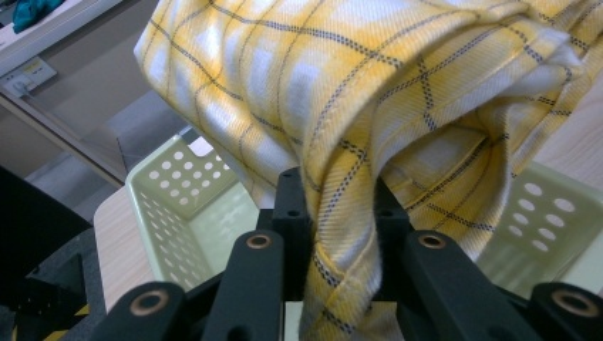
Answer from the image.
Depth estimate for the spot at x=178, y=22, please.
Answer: The spot at x=178, y=22 sits about 13.8 centimeters away.
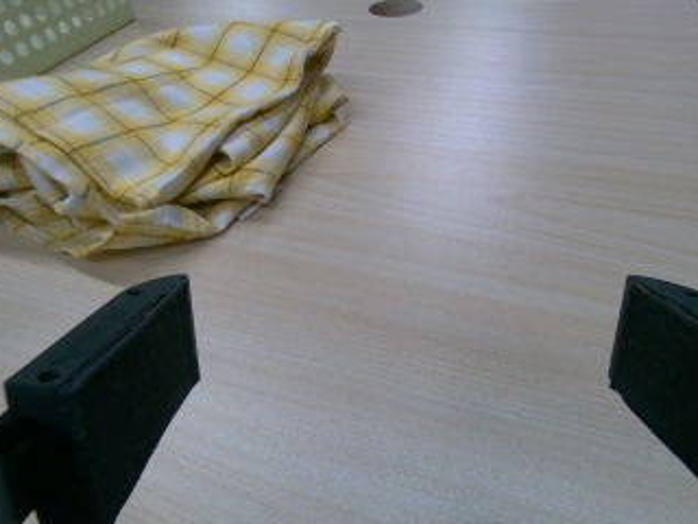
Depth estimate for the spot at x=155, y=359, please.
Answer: The spot at x=155, y=359 sits about 7.9 centimeters away.
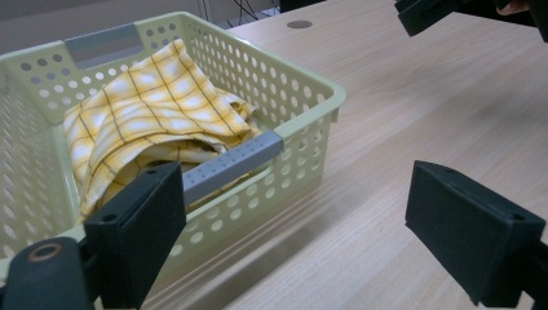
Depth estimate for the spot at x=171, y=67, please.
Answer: The spot at x=171, y=67 sits about 31.2 centimeters away.
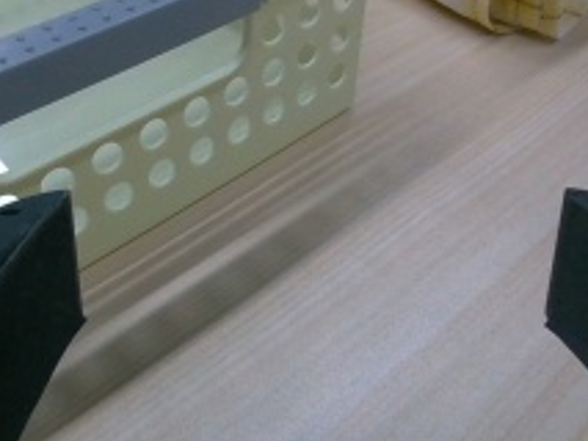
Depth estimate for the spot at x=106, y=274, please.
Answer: The spot at x=106, y=274 sits about 18.2 centimeters away.
